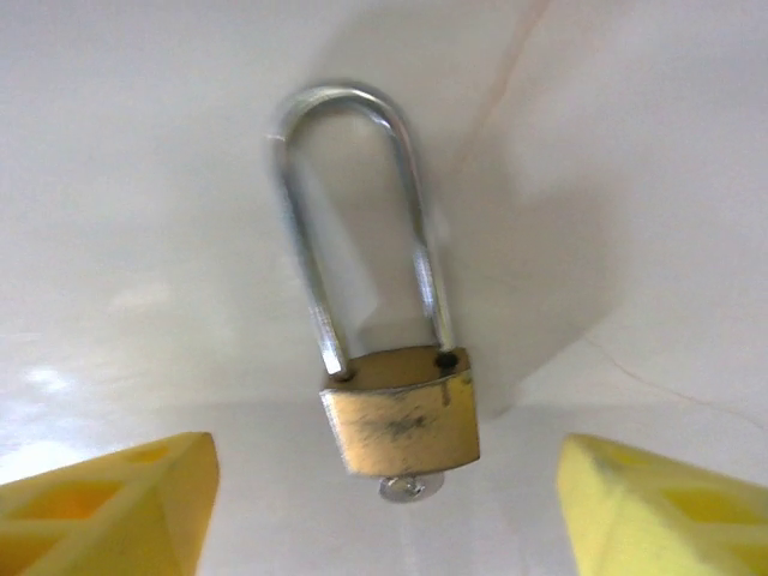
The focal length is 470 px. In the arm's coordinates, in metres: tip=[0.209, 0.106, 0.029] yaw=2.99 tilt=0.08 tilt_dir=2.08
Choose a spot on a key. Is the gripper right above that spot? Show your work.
Key: at (411, 486)
Spot straight below the gripper: (387, 445)
Gap right in the picture: about 0.005 m
Gap up in the picture: about -0.021 m
Picture right, in the arm's axes = (cos(yaw), sin(yaw)) = (cos(2.99), sin(2.99)) = (-0.989, 0.151)
Picture up, in the arm's axes = (-sin(yaw), cos(yaw)) = (-0.151, -0.989)
Move = gap right * picture right + gap up * picture up = 0.005 * (-0.989, 0.151) + (-0.021) * (-0.151, -0.989) = (-0.002, 0.022) m
Goal = tip + move = (0.209, 0.106) + (-0.002, 0.022) = (0.207, 0.128) m
Distance to move = sqrt((-0.002)^2 + 0.022^2) = 0.022 m
Lined up (within 0.02 m)? 0.022 >= 0.02, so no
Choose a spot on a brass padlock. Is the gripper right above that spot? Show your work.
Brass padlock: at (402, 420)
Spot straight below the gripper: (387, 445)
Gap right in the picture: about 0.003 m
Gap up in the picture: about 0.007 m
Picture right, in the arm's axes = (cos(yaw), sin(yaw)) = (cos(2.99), sin(2.99)) = (-0.989, 0.151)
Picture up, in the arm's axes = (-sin(yaw), cos(yaw)) = (-0.151, -0.989)
Move = gap right * picture right + gap up * picture up = 0.003 * (-0.989, 0.151) + 0.007 * (-0.151, -0.989) = (-0.004, -0.006) m
Goal = tip + move = (0.209, 0.106) + (-0.004, -0.006) = (0.205, 0.100) m
Distance to move = sqrt((-0.004)^2 + (-0.006)^2) = 0.007 m
Lined up (within 0.02 m)? 0.007 < 0.02, so yes
